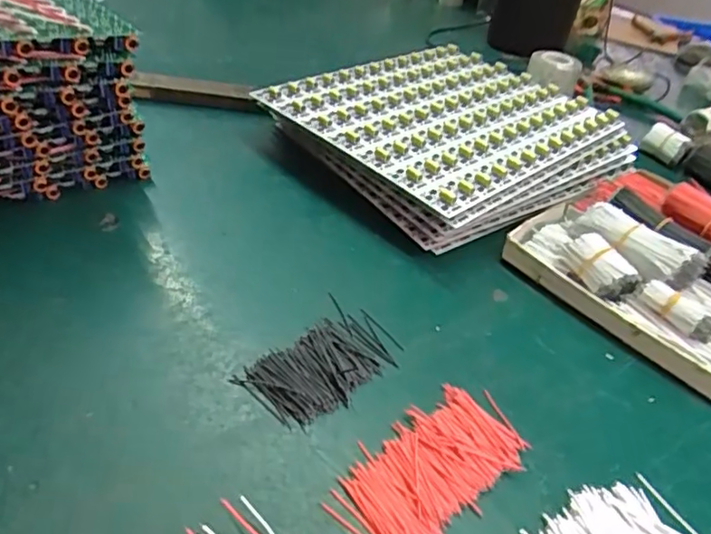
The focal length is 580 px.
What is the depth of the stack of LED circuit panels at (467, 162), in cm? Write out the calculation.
Endpoints: (251, 92), (635, 157)
Physical size ≈ 38.4 cm
Size in the image = √((635 - 251)² + (157 - 92)²) = 389 px
Distance from the camera = focal length × physical size / size in the image = 580 × 38.4 / 389 = 57.3 cm
